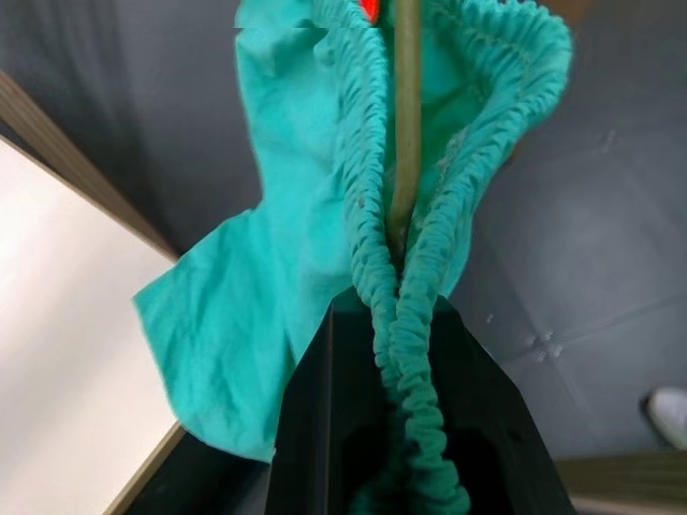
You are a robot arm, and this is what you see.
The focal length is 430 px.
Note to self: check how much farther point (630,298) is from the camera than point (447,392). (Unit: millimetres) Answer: It's 822 millimeters farther away.
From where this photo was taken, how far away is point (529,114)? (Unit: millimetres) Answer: Estimated at 67 millimeters.
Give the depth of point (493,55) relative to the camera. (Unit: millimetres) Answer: Approximately 78 millimeters.
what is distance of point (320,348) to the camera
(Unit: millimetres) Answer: Approximately 67 millimeters.
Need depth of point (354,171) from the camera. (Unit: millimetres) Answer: It's roughly 81 millimeters from the lens.
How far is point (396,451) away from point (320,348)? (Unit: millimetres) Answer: I'd say 19 millimeters.
